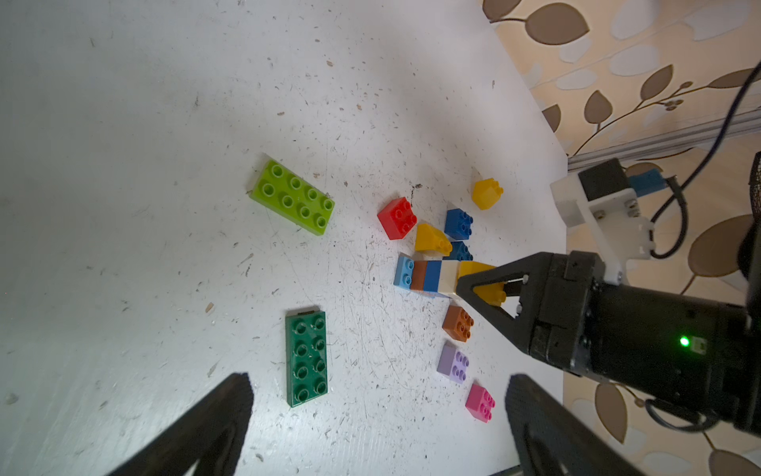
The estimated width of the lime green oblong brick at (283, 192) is 3.3 cm.
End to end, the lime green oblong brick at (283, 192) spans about 6.3 cm.
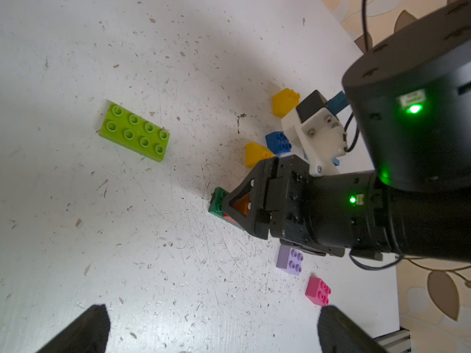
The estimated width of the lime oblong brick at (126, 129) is 3.3 cm.
